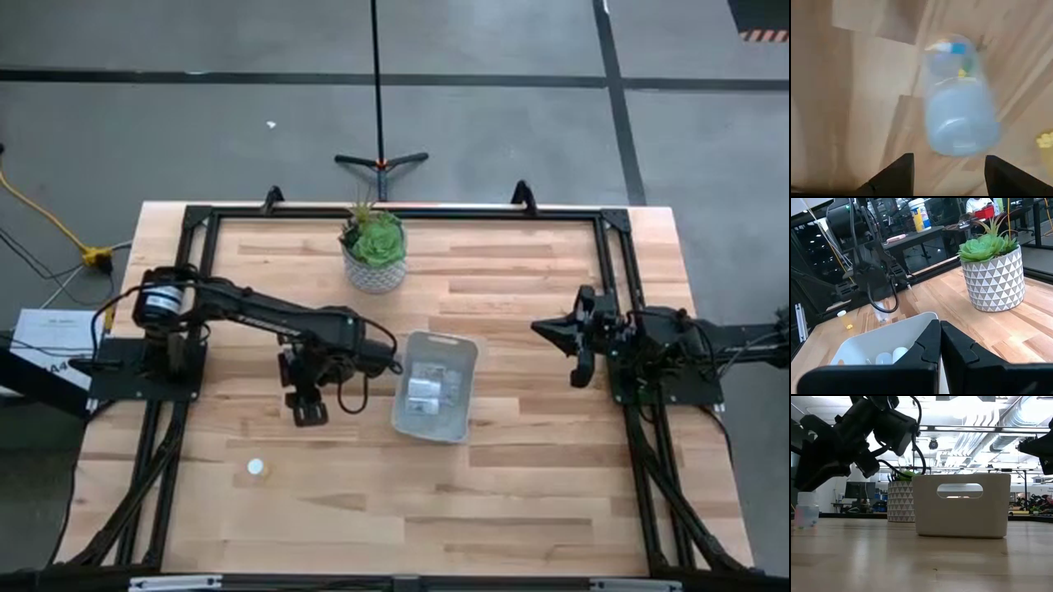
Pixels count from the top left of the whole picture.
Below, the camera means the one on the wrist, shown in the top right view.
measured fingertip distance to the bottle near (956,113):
2.7 cm
